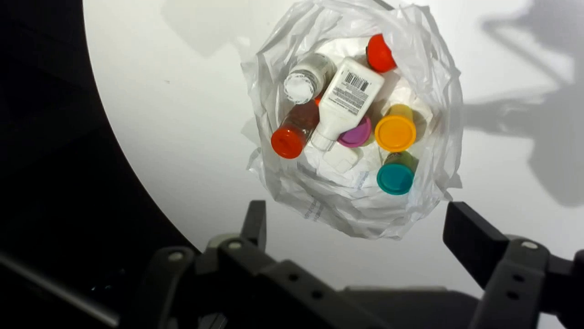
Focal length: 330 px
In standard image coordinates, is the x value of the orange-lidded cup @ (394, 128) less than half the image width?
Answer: No.
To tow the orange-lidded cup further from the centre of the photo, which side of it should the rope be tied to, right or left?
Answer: Right.
